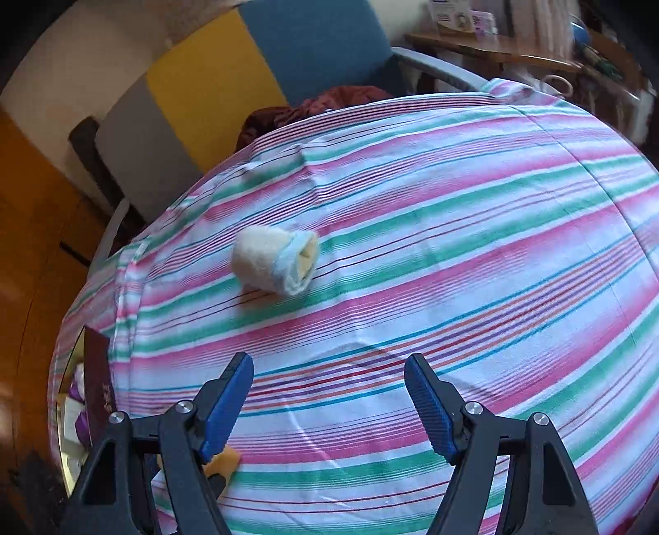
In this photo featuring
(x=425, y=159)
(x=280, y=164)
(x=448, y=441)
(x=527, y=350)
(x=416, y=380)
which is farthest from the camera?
(x=280, y=164)

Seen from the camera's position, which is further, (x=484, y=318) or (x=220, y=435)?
(x=484, y=318)

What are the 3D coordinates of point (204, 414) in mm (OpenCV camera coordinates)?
(-42, 43, 71)

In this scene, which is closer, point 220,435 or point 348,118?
point 220,435

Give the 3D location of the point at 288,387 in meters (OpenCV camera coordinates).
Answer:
(-0.029, 0.073, 0.175)

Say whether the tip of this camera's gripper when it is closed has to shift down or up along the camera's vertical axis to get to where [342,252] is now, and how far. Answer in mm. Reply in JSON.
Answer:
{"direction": "up", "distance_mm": 66}

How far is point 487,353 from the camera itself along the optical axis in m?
0.14

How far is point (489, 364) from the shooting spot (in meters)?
0.14

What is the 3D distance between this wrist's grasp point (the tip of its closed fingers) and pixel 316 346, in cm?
5.6

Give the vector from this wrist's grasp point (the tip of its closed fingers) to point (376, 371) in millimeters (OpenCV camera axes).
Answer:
(31, 19, 32)

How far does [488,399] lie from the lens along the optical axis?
12.5 cm

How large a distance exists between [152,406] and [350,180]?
0.33 metres

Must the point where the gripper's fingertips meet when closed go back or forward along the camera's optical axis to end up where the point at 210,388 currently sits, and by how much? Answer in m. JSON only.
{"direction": "back", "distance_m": 0.043}

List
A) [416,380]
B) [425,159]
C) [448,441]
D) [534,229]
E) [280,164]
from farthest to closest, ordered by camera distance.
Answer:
[280,164] → [425,159] → [534,229] → [416,380] → [448,441]

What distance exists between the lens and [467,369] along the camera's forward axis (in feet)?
0.46

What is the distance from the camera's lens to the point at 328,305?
0.20m

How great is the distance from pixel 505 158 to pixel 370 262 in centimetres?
20.1

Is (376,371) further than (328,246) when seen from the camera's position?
No

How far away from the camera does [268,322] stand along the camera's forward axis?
0.678ft

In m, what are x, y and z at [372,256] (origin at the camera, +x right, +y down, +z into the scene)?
(0.036, -0.026, 0.203)

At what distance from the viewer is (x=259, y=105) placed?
2.025 feet

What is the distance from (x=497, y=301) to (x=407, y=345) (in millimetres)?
74

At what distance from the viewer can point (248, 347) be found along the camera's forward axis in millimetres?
202

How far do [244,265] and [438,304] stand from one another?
15.0 centimetres

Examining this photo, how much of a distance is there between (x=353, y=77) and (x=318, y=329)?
781mm

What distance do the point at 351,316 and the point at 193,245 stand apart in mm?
231

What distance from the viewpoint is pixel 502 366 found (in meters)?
0.13
